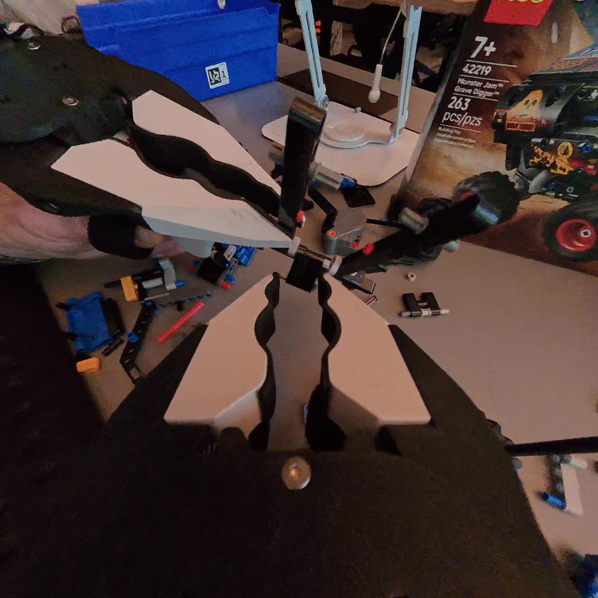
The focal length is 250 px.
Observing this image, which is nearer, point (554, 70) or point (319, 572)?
point (319, 572)

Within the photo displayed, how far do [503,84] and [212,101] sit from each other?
1.564ft

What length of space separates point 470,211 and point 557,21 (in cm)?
17.9

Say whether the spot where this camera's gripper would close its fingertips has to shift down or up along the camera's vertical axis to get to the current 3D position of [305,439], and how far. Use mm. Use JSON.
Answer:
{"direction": "down", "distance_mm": 109}

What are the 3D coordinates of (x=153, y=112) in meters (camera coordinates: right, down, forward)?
(-0.071, -0.091, 0.122)

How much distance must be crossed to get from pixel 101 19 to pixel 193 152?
61.7 centimetres

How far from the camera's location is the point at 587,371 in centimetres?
19.1

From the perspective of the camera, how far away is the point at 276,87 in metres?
0.500

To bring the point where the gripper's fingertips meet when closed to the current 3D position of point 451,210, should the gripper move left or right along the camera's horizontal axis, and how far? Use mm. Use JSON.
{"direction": "right", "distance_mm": 44}

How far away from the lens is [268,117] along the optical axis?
42.6 cm

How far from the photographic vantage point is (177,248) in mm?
190

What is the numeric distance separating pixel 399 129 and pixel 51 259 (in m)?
0.447

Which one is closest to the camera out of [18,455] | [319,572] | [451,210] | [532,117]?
[319,572]

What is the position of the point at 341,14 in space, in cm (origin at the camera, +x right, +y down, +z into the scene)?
(28.7, -190.7, 168.3)

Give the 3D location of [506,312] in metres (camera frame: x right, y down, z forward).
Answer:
(0.182, 0.012, 0.219)

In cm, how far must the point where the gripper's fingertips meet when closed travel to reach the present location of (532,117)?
19.6

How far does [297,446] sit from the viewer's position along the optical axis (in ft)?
0.545

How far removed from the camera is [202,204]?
10.8cm

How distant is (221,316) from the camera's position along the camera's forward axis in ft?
0.318

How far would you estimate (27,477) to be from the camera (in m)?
0.139

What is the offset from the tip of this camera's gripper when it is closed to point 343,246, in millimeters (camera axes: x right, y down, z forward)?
(43, -37, 92)

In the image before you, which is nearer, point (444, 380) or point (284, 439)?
point (444, 380)

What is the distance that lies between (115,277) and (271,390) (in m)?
0.243

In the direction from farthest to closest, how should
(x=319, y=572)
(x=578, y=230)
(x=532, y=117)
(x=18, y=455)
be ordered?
(x=578, y=230), (x=532, y=117), (x=18, y=455), (x=319, y=572)

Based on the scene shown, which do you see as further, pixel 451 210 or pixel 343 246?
pixel 343 246

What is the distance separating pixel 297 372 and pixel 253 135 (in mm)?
377

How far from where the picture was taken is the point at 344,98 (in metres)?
0.465
